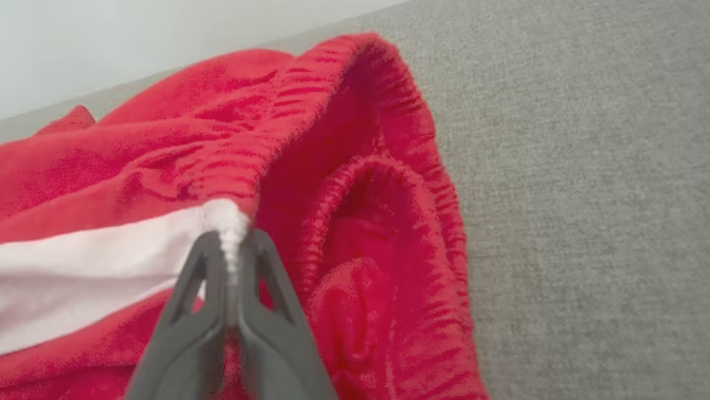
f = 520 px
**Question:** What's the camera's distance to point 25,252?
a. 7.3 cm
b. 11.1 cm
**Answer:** b.

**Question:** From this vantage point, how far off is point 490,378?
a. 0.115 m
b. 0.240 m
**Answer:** a.

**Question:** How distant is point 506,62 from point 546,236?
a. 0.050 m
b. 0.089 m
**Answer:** b.

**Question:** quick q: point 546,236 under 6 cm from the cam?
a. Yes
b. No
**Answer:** b.

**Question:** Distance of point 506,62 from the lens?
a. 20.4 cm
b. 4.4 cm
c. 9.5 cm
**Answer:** a.

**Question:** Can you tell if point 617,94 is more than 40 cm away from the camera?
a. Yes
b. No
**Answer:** b.

